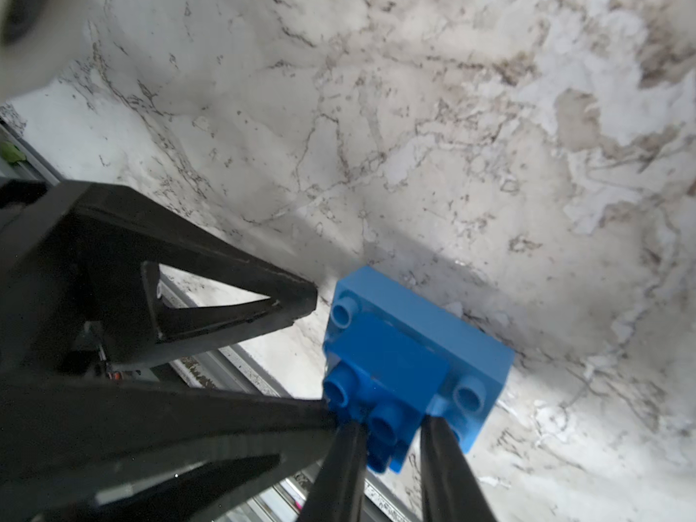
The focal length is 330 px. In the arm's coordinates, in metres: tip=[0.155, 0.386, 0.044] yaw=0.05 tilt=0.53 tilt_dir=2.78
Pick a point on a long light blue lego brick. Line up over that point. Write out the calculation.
Long light blue lego brick: pixel (426, 327)
Where the gripper would land: (387, 440)
Error right in the picture ≈ 0.003 m
Error up in the picture ≈ 0.025 m
Picture right, in the arm's axes = (cos(yaw), sin(yaw)) = (cos(0.05), sin(0.05)) = (0.999, 0.050)
Picture up, in the arm's axes = (-sin(yaw), cos(yaw)) = (-0.050, 0.999)
Move = error right × picture right + error up × picture up = 0.003 × (0.999, 0.050) + 0.025 × (-0.050, 0.999) = (0.002, 0.025) m
Target = tip + move = (0.155, 0.386) + (0.002, 0.025) = (0.157, 0.411) m
Length of the move = √(0.002² + 0.025²) = 0.025 m
Already lined up (within 0.02 m)? 0.025 ≥ 0.02, so no
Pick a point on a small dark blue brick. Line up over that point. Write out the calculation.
Small dark blue brick: pixel (391, 362)
Where the gripper would land: (387, 440)
Error right in the picture ≈ -0.002 m
Error up in the picture ≈ 0.020 m
Picture right, in the arm's axes = (cos(yaw), sin(yaw)) = (cos(0.05), sin(0.05)) = (0.999, 0.050)
Picture up, in the arm's axes = (-sin(yaw), cos(yaw)) = (-0.050, 0.999)
Move = error right × picture right + error up × picture up = -0.002 × (0.999, 0.050) + 0.020 × (-0.050, 0.999) = (-0.003, 0.020) m
Target = tip + move = (0.155, 0.386) + (-0.003, 0.020) = (0.152, 0.406) m
Length of the move = √((-0.003)² + 0.020²) = 0.02022 m
Already lined up (within 0.02 m)? 0.02022 ≥ 0.02, so no
